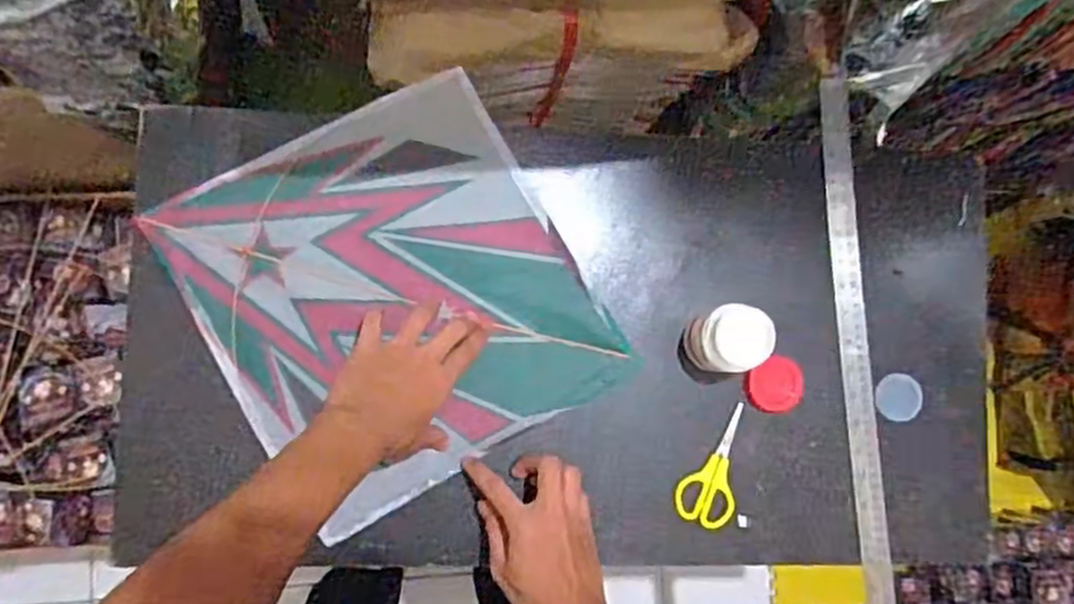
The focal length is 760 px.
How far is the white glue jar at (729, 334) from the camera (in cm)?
66.5
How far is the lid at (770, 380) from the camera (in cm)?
70.6
